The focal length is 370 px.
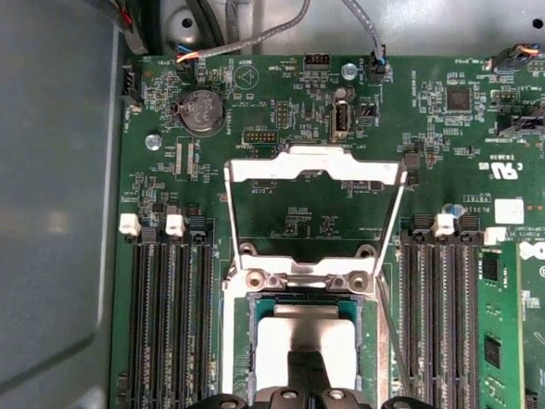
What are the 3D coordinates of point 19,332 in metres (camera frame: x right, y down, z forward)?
(-0.081, 0.041, 0.116)

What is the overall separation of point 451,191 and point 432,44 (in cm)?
8.0

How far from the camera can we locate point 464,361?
160 mm

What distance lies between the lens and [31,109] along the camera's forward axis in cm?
12.1

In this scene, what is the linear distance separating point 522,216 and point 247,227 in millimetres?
128

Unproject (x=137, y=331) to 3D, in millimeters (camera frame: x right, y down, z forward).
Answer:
(-62, 59, 169)

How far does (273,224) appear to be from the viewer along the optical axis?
0.566 feet

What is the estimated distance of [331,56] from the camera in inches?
7.01

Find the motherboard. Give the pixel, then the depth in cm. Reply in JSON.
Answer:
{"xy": [424, 120], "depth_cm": 17.3}

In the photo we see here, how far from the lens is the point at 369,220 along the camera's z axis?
171mm

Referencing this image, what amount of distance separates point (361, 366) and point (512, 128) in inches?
5.02

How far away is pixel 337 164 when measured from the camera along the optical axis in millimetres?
122

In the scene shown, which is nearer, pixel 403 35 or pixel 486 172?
pixel 486 172

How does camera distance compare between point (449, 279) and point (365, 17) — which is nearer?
point (365, 17)

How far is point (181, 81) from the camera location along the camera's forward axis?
181mm

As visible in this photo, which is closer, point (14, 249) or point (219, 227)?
point (14, 249)

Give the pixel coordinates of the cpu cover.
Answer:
(308, 171)

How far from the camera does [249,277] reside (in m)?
0.16

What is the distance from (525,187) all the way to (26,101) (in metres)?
0.21
